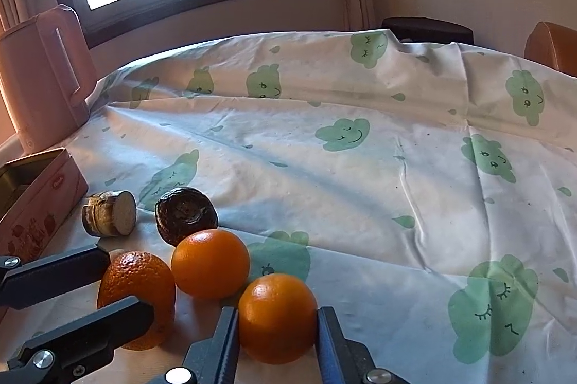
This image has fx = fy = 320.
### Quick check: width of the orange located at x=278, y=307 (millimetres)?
29 mm

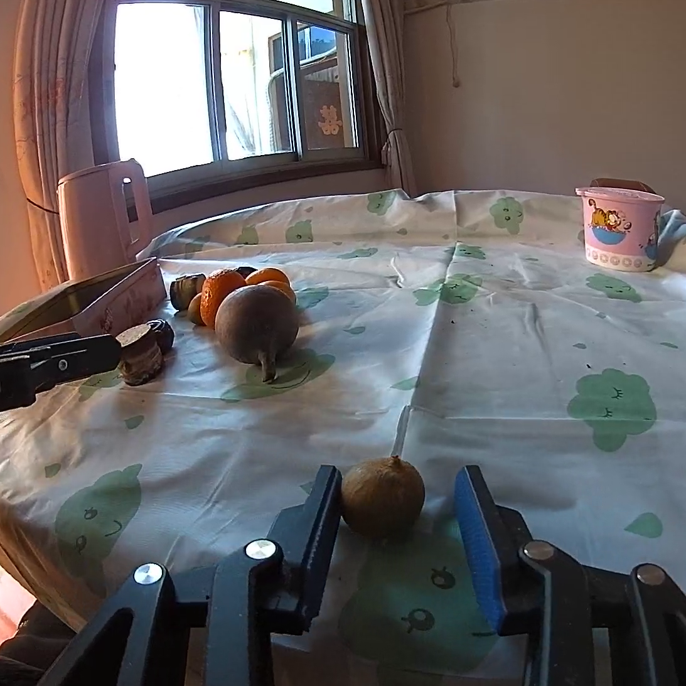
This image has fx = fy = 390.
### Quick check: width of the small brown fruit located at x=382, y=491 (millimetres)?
23 mm

